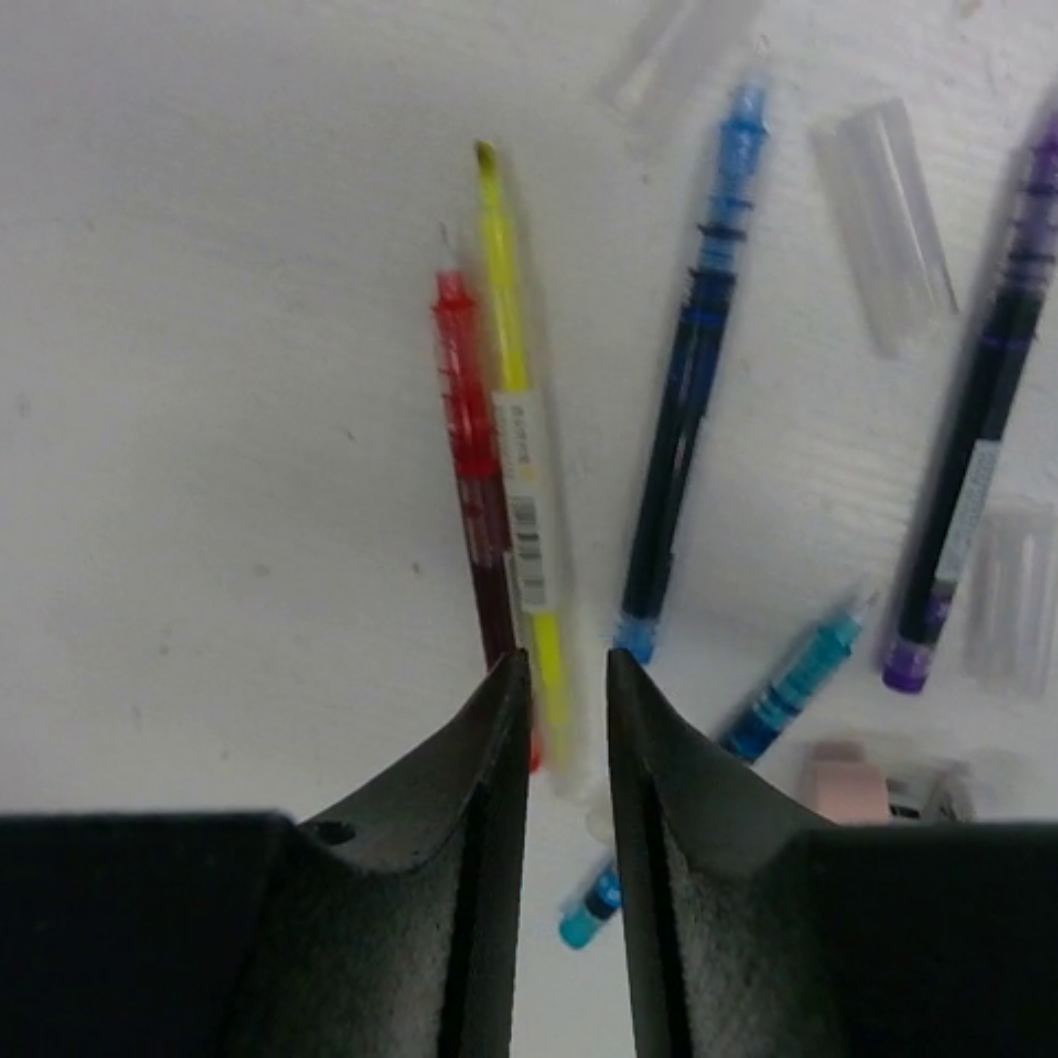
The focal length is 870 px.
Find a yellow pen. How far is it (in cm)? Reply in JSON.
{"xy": [523, 439], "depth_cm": 17.3}
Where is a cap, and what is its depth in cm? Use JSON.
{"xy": [865, 153], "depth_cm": 15.4}
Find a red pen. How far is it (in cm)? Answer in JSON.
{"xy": [459, 336], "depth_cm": 16.7}
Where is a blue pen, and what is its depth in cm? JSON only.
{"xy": [827, 649], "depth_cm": 18.9}
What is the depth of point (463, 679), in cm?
20.6
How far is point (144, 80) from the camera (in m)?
0.16
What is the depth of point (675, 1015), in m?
0.06
